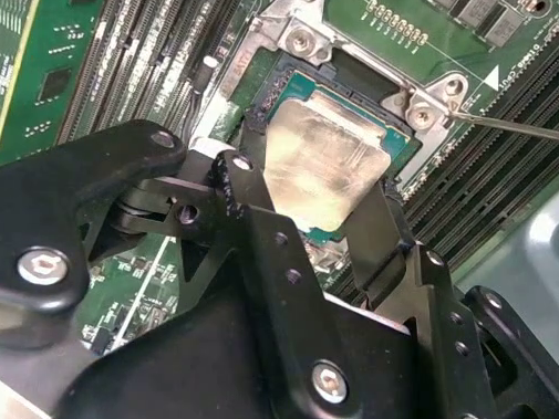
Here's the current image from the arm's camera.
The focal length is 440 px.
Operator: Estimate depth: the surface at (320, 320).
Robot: Around 73 mm.
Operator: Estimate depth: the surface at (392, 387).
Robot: Around 77 mm.
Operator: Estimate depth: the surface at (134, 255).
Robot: Around 185 mm.
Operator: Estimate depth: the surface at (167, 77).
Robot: Around 139 mm.
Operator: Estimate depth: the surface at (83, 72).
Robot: Around 135 mm.
